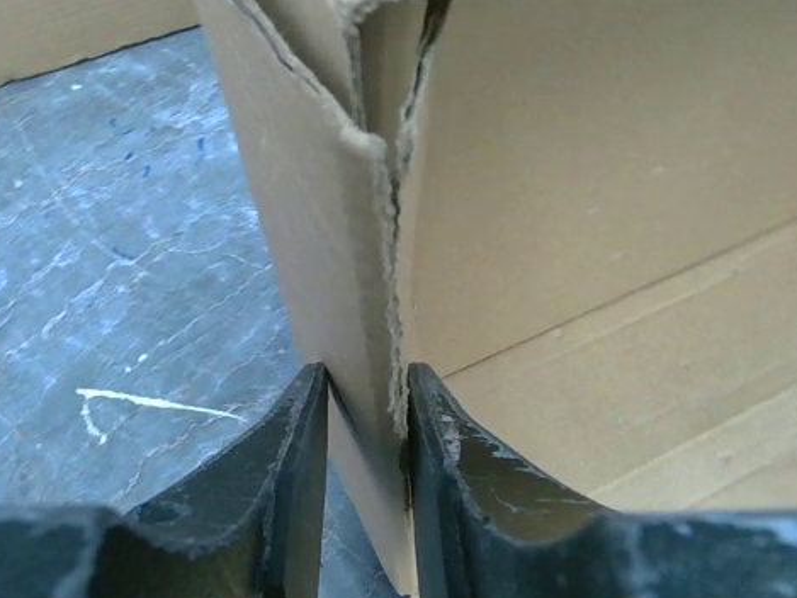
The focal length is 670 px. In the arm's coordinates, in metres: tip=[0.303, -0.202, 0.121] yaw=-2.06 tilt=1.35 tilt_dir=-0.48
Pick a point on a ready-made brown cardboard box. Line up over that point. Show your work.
Ready-made brown cardboard box: pixel (663, 186)
Going straight down, the gripper lands at: (360, 380)
Error right in the picture ≈ 0.094 m
Error up in the picture ≈ 0.073 m
Picture right, in the arm's axes = (cos(yaw), sin(yaw)) = (cos(-2.06), sin(-2.06)) = (-0.470, -0.883)
Picture up, in the arm's axes = (-sin(yaw), cos(yaw)) = (0.883, -0.470)
Move = error right × picture right + error up × picture up = 0.094 × (-0.470, -0.883) + 0.073 × (0.883, -0.470) = (0.020, -0.117) m
New position = tip + move = (0.303, -0.202) + (0.020, -0.117) = (0.323, -0.319) m
Length of the move = √(0.020² + (-0.117)²) = 0.119 m
Already lined up (within 0.02 m)? 0.119 ≥ 0.02, so no
